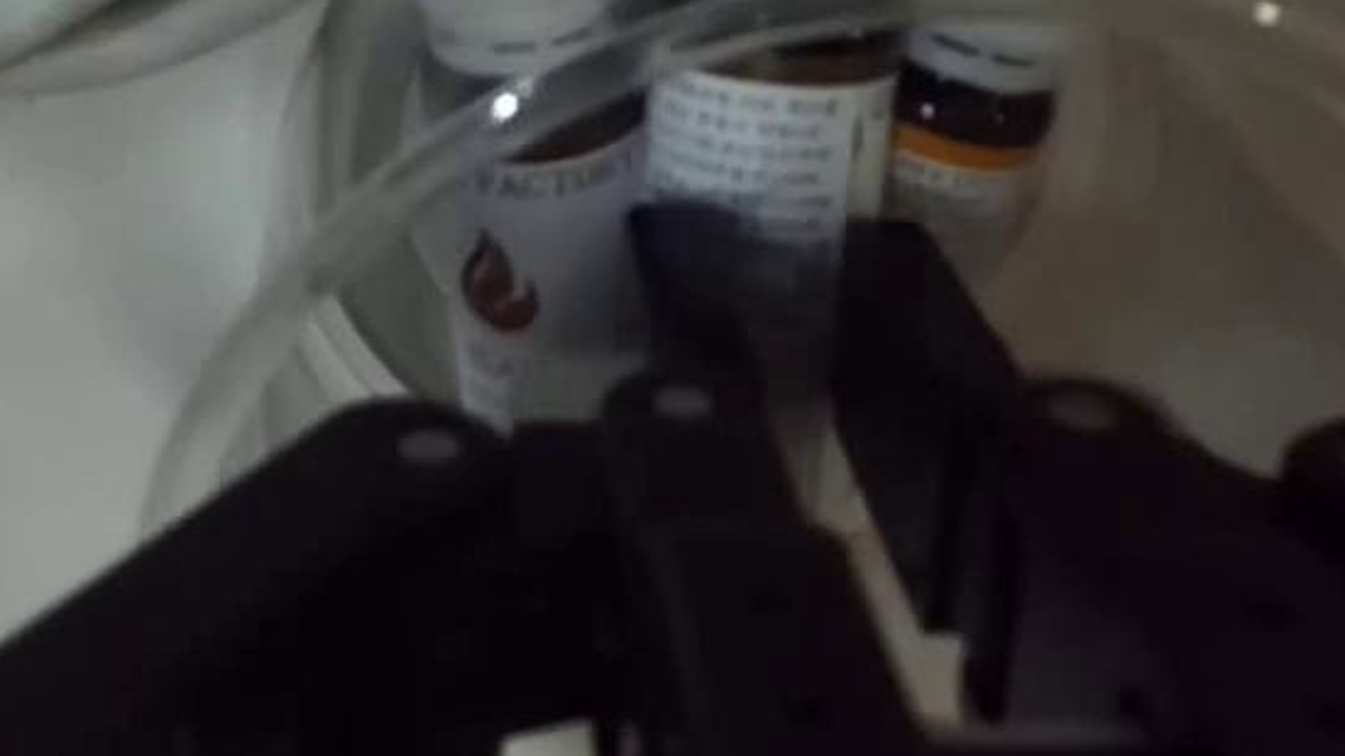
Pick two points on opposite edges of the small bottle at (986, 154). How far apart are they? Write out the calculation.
True size ≈ 1.4 cm
Endpoints: (894, 146), (1040, 160)
Size in pixels = √((1040 − 894)² + (160 − 146)²) = 147 px
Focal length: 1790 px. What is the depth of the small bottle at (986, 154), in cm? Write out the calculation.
Depth = focal length × true size ÷ size in pixels = 1790 × 1.4 ÷ 147 = 17.0 cm
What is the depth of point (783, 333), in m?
0.165
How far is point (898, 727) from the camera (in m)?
0.088
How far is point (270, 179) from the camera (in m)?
0.206
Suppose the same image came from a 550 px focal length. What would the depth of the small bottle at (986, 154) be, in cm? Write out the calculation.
Depth = focal length × true size ÷ size in pixels = 550 × 1.4 ÷ 147 = 5.2 cm
